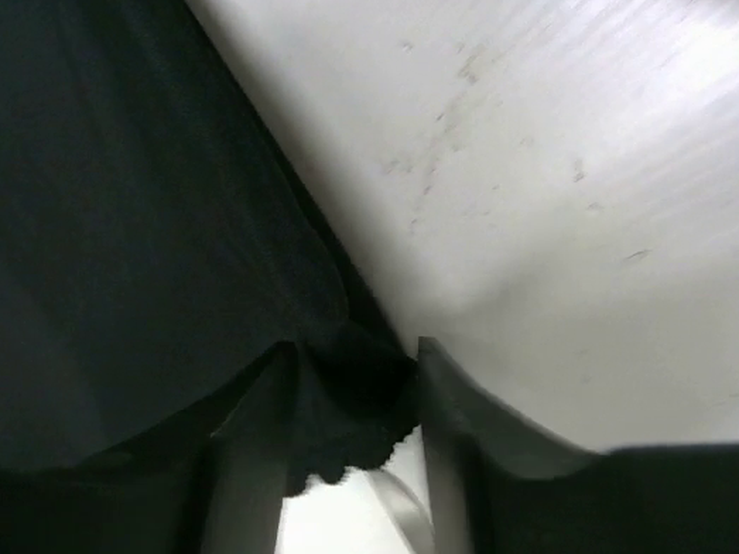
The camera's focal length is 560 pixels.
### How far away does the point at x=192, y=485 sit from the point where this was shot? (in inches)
about 2.6 inches

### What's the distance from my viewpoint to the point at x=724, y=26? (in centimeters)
about 10.2 centimeters

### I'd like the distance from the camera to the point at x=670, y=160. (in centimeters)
about 11.5 centimeters

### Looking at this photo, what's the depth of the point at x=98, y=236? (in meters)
about 0.224 meters

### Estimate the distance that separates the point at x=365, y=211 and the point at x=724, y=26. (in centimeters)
about 9.3 centimeters

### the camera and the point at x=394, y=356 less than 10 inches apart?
yes

